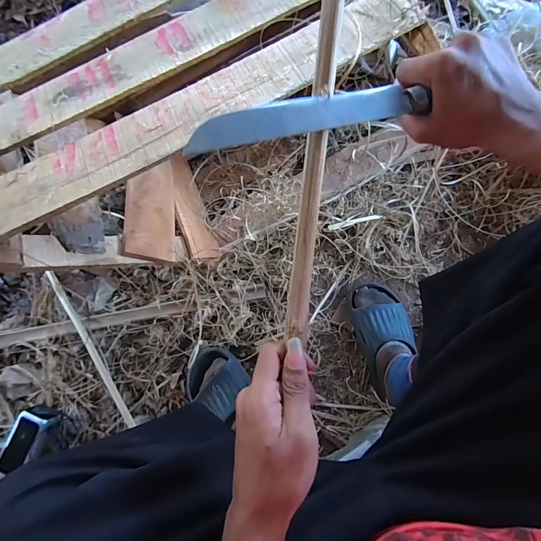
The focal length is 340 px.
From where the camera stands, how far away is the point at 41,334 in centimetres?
69.4

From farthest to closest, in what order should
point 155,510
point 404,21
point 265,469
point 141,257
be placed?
point 141,257 > point 404,21 > point 155,510 > point 265,469

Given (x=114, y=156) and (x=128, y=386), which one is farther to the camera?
(x=128, y=386)

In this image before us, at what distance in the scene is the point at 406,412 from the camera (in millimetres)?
431

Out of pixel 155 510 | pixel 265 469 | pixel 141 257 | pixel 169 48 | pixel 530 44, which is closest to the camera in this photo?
pixel 265 469

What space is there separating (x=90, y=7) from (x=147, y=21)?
3.56 inches

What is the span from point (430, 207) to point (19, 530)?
2.310 feet

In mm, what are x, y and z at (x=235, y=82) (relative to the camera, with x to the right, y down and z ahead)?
(-39, -223, 383)

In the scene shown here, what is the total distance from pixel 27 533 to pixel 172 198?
19.27 inches

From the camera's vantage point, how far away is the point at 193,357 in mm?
674

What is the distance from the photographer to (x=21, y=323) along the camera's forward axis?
0.708 meters

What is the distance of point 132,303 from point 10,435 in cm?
27.8

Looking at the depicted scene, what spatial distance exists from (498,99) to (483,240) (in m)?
0.529

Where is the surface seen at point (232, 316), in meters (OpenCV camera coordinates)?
(-0.067, 0.082, 0.666)

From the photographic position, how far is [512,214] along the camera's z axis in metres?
0.651

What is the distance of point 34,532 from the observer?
0.250 metres

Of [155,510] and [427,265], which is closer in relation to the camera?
[155,510]

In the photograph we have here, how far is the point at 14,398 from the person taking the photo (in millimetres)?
697

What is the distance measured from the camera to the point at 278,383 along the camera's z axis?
27.0 cm

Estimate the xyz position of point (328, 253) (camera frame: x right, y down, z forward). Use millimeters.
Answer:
(125, -39, 702)

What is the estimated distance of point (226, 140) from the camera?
8.73 inches

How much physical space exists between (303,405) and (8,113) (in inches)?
20.05

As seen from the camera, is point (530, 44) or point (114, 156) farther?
point (530, 44)
